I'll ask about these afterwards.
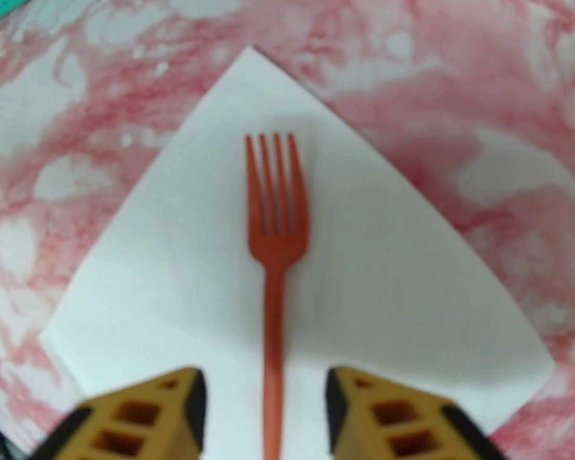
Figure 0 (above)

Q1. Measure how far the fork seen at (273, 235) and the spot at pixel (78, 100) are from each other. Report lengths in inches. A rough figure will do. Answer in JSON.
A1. {"value_in": 5}

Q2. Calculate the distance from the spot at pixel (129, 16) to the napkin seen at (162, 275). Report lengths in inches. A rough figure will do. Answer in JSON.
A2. {"value_in": 5}

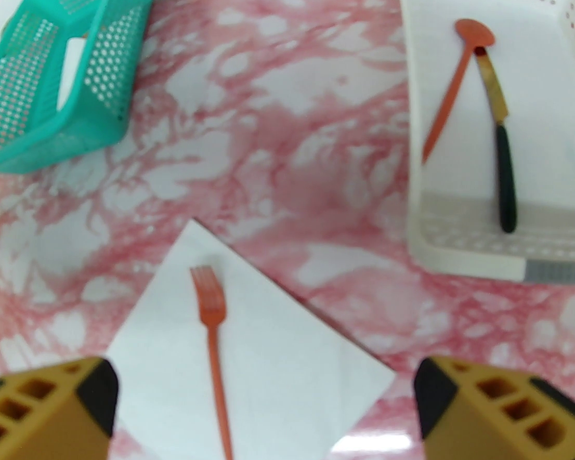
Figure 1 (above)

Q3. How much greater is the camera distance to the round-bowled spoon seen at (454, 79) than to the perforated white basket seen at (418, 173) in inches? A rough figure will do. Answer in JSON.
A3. {"value_in": 3}

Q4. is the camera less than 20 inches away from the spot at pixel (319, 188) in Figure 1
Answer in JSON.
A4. {"value": true}

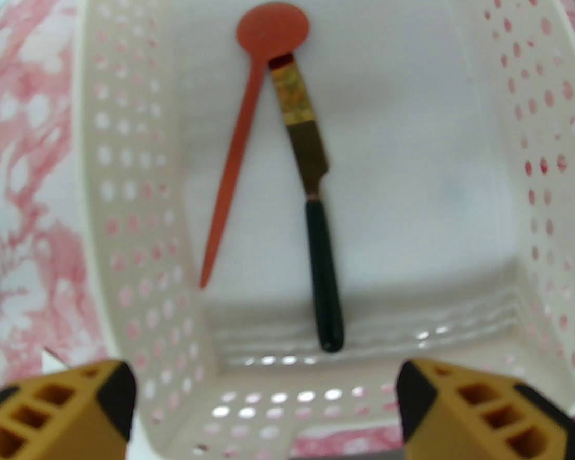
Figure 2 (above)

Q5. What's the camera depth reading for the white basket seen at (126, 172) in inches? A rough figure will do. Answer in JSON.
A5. {"value_in": 6}

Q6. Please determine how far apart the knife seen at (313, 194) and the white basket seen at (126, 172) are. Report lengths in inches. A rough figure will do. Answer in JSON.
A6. {"value_in": 4}

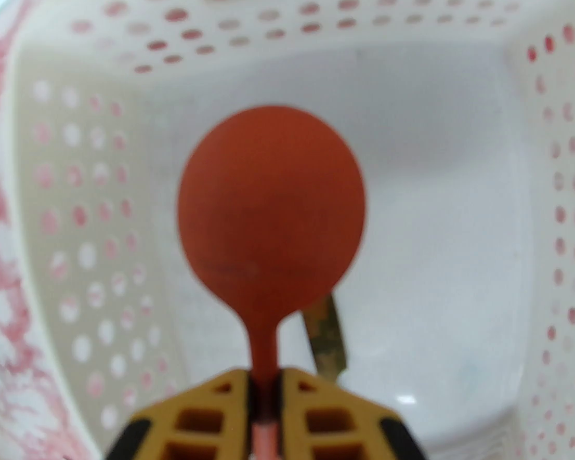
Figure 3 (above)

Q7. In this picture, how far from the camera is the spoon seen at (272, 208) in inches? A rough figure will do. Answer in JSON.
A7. {"value_in": 3}

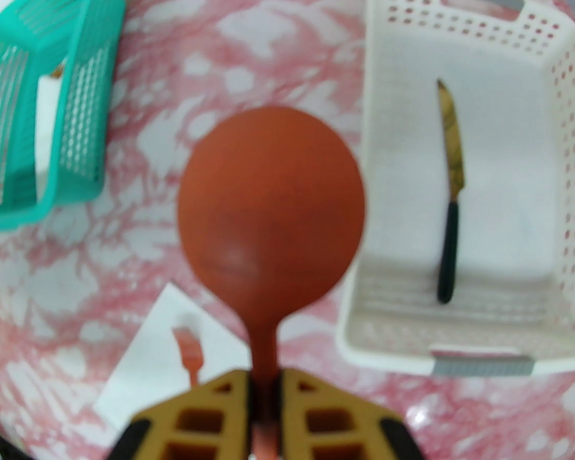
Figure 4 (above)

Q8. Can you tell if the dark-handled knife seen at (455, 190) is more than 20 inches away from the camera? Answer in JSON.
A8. {"value": false}

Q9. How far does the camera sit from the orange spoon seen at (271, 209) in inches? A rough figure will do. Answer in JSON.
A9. {"value_in": 3}

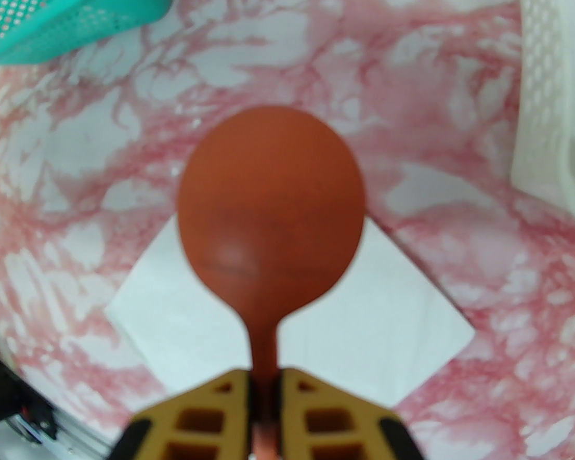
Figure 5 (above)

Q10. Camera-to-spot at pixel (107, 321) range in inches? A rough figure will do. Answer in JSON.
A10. {"value_in": 10}

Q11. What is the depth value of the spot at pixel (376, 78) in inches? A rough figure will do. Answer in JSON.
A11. {"value_in": 7}

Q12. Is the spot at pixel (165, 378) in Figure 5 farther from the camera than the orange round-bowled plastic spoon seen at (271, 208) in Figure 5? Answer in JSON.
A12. {"value": true}

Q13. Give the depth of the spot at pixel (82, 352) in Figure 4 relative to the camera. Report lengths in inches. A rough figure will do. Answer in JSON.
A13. {"value_in": 13}

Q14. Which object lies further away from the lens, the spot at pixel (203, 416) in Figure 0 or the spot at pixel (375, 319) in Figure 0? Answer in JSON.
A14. {"value": "spot at pixel (375, 319) in Figure 0"}

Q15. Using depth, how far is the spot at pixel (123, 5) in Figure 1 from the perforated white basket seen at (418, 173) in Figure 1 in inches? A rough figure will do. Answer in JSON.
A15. {"value_in": 13}

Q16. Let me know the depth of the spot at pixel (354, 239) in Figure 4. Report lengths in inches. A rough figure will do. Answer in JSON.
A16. {"value_in": 3}

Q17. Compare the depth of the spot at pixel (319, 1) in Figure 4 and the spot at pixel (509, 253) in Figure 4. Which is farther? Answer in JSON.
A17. {"value": "spot at pixel (319, 1) in Figure 4"}

